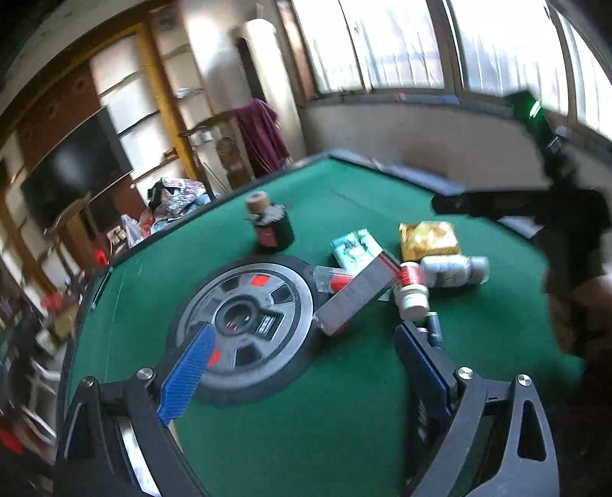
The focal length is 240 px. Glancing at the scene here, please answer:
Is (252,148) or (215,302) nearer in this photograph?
(215,302)

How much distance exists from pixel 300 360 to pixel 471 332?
0.176 meters

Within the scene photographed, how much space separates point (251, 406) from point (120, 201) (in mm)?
2260

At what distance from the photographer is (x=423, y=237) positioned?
0.267 meters

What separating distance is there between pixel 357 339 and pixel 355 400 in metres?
0.063

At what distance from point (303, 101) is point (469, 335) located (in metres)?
2.066

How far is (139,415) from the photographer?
4.5cm

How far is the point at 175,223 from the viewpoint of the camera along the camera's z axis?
0.571m

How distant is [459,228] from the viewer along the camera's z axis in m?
0.301

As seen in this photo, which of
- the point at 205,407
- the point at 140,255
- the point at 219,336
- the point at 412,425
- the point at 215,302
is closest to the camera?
the point at 412,425

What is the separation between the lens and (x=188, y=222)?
563mm

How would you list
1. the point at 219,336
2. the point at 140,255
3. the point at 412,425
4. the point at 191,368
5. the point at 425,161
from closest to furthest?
the point at 191,368 < the point at 412,425 < the point at 219,336 < the point at 140,255 < the point at 425,161

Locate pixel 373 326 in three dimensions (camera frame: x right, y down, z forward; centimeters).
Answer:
(7.1, 7.0, 22.7)

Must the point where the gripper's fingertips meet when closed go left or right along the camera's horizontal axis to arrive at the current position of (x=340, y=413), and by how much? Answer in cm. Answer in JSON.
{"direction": "right", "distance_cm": 3.1}

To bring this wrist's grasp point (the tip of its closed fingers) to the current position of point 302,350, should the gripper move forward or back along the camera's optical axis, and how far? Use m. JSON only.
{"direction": "forward", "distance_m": 0.094}

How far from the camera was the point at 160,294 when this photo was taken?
0.355 metres

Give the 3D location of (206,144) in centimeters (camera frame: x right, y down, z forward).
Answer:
(-86.5, -99.0, 176.7)

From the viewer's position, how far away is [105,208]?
1547mm

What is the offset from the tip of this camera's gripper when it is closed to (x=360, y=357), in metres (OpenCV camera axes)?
(0.053, 0.060, 0.074)

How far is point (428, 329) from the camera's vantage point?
0.192 meters

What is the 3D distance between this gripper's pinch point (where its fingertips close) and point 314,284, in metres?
0.162

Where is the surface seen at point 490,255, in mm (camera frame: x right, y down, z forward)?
(250, -2, 244)

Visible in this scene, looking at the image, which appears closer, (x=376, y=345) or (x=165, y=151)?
(x=376, y=345)

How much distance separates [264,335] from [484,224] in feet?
1.179

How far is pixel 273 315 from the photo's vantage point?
0.880 feet

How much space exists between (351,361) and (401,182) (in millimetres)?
393

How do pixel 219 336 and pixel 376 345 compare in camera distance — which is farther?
pixel 219 336
